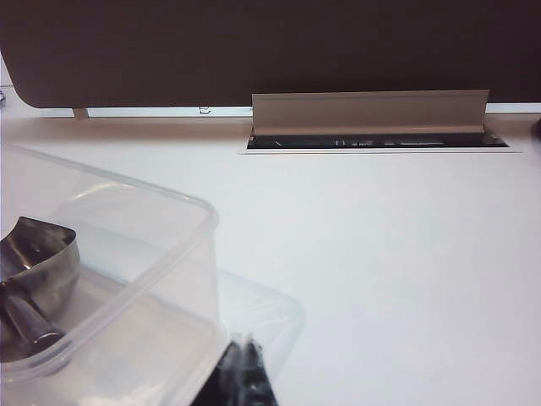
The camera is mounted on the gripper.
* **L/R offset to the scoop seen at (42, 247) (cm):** 17.8 left
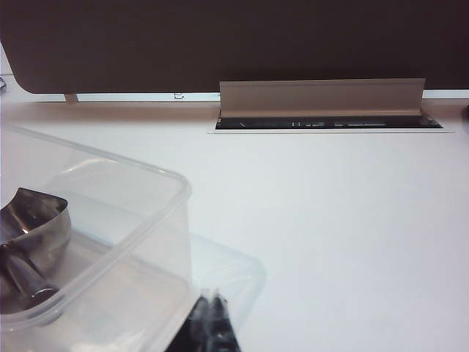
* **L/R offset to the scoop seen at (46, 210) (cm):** 16.7 left
